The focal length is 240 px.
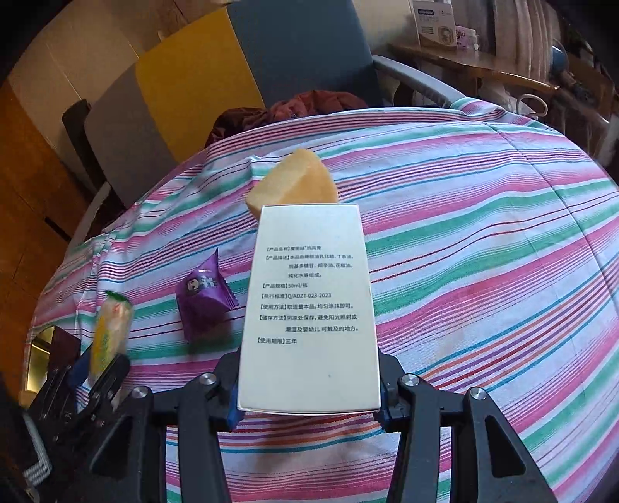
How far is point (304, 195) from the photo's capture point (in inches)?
6.20

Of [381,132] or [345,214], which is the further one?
[381,132]

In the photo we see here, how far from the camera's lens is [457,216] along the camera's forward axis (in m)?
0.163

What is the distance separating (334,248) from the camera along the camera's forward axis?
0.339 feet

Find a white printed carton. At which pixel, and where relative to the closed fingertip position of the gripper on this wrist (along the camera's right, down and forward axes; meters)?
[310, 310], offset (0.000, -0.022, -0.040)

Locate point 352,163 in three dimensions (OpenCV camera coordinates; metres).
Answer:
(0.046, -0.110, 0.224)

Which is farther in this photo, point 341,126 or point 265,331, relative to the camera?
point 341,126

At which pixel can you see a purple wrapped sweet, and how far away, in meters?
[205,298], 0.155 meters

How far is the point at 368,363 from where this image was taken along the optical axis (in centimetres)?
7.7

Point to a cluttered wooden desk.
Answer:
(484, 66)

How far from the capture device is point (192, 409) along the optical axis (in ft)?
0.200

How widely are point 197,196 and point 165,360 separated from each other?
19.9 centimetres

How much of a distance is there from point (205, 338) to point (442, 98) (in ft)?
1.722

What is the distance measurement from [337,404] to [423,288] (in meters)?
0.105

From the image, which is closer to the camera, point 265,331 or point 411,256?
point 265,331

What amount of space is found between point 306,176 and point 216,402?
5.63 inches

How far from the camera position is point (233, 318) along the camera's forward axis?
0.572ft

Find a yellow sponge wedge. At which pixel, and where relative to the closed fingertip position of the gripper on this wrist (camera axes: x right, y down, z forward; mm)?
(294, 184), offset (-10, -94, 21)

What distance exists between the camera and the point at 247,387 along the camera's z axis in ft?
0.245

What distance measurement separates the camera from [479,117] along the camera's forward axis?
25.5 centimetres

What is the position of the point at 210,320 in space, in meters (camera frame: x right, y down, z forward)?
(-0.075, 0.038, 0.170)
